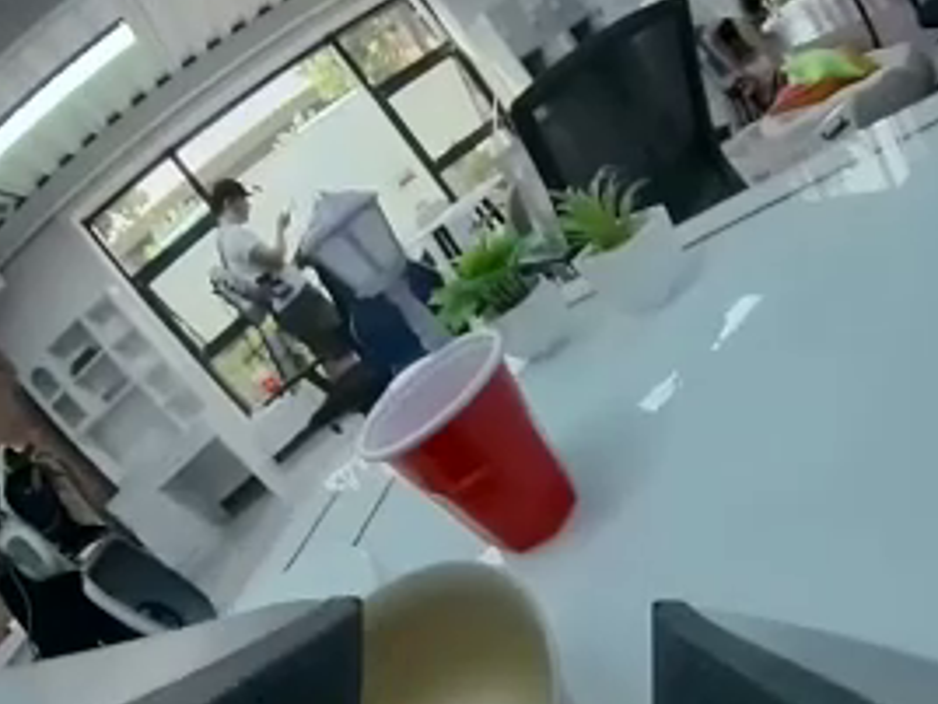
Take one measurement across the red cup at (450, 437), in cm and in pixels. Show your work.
True span ≈ 8.9 cm
Opposite edges: (414, 364), (506, 549)
Span in pixels = √((506 - 414)² + (549 - 364)²) = 207 px
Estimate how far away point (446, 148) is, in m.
4.538
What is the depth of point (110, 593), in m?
1.289
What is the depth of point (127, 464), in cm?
352.6
